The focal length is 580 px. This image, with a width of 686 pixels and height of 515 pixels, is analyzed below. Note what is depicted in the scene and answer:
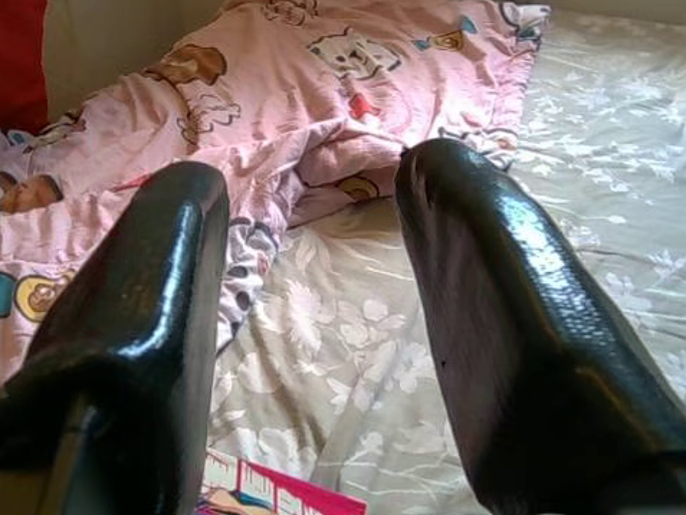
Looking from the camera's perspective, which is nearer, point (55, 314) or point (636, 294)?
point (55, 314)

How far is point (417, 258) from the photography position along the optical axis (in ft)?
0.313

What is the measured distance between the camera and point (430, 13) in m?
1.223

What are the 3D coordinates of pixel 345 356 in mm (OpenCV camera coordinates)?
(2, 101, 593)

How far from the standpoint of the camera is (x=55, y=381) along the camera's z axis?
0.206 ft

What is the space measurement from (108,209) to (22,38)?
14.49 inches

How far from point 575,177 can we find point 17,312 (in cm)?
75.2

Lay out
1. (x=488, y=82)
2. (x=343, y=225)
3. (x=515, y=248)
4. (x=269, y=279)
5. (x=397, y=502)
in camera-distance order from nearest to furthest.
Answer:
(x=515, y=248) < (x=397, y=502) < (x=269, y=279) < (x=343, y=225) < (x=488, y=82)

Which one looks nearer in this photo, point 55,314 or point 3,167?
point 55,314

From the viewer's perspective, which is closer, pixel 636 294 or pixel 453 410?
pixel 453 410

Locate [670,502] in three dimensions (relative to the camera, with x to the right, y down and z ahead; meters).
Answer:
(0.035, 0.026, 0.064)

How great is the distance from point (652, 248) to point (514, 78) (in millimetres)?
438

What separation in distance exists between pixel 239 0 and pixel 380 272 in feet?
2.917

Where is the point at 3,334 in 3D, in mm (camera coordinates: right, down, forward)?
(-332, 75, 543)

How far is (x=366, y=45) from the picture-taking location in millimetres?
1128

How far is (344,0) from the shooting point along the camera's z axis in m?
1.277

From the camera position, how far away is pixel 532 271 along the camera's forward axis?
0.065 meters

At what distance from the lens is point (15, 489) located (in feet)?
0.199

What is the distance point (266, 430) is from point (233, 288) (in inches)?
6.43

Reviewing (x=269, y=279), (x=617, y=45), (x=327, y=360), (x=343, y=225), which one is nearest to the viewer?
(x=327, y=360)

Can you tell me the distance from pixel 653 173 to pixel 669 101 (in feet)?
0.826

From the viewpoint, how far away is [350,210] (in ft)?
2.542

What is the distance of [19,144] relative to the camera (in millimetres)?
879
